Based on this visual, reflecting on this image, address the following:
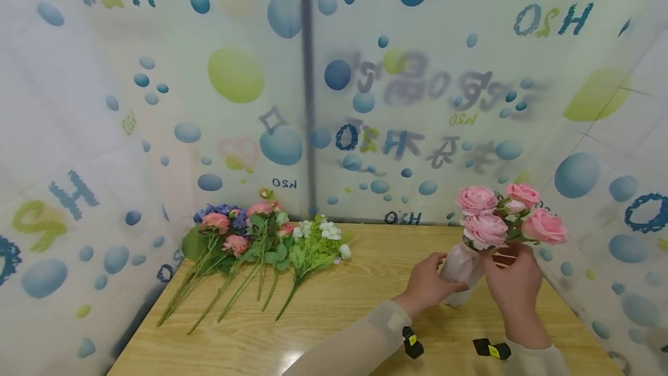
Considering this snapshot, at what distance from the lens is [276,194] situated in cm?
79.8

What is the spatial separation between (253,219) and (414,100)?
1.818 feet

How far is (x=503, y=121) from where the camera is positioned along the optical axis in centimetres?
63.0

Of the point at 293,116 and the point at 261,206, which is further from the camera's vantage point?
the point at 261,206

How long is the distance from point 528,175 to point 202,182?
0.938 metres

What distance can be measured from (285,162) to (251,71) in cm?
26.3

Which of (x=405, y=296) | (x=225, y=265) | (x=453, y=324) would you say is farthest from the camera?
(x=225, y=265)

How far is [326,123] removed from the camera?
0.644m

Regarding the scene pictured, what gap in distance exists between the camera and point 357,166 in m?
0.740

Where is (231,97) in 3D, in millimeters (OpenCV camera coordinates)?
(-262, -244, 604)

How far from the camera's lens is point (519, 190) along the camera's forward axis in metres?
0.433

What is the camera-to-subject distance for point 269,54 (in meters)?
0.540

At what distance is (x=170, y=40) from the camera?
0.517 meters

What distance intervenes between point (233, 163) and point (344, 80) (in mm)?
404

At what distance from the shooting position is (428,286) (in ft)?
1.645

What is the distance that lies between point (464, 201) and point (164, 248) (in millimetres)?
682

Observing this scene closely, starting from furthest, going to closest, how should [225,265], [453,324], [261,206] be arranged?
[261,206], [225,265], [453,324]

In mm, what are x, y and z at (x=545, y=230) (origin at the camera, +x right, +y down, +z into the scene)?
(320, 74, 384)

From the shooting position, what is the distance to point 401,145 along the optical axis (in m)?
0.685

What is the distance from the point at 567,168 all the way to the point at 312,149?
0.656 meters

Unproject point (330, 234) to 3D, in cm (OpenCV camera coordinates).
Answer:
(-2.3, 14.1, 67.0)

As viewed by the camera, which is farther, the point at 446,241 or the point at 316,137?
the point at 446,241

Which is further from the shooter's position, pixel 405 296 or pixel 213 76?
pixel 213 76
